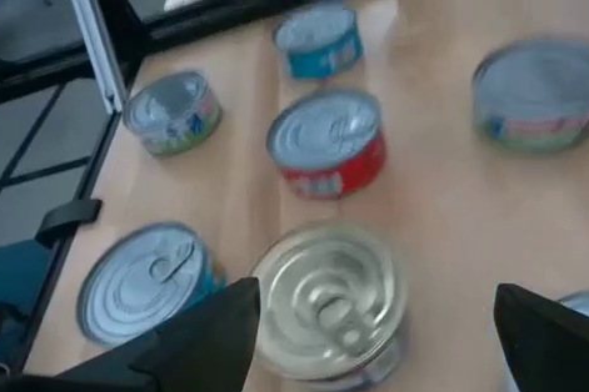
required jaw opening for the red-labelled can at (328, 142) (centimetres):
7.8
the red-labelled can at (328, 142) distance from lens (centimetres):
28.2
